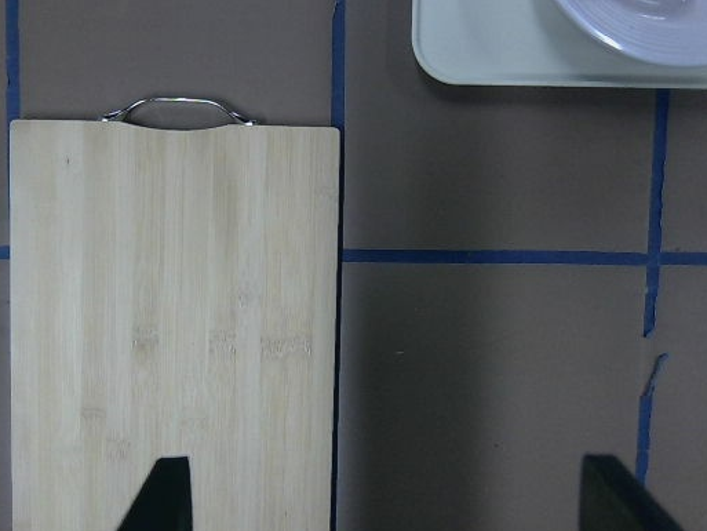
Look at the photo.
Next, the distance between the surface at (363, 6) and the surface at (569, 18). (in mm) About 146 mm.
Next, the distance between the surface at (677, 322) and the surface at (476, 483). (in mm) About 196 mm.
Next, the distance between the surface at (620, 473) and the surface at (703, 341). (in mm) About 415 mm.
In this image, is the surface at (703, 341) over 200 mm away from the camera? Yes.
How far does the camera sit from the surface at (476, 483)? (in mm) About 504 mm.
